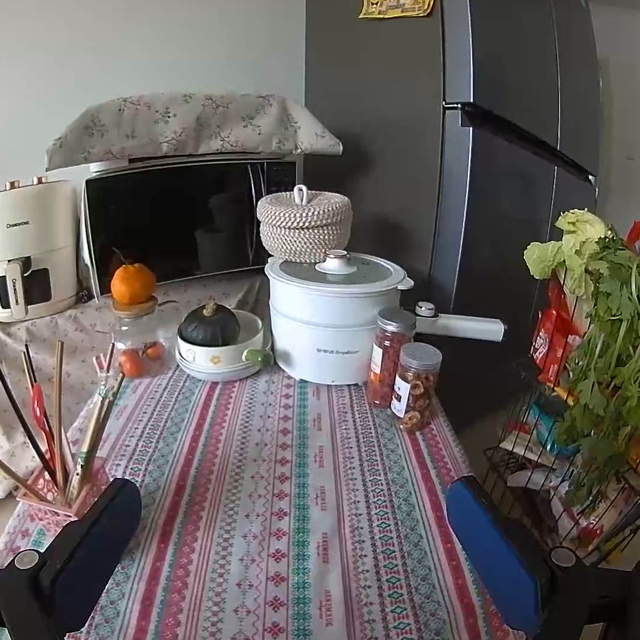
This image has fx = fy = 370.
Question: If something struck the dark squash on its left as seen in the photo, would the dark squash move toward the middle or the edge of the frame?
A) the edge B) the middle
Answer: B)

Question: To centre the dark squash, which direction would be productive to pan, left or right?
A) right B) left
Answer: B)

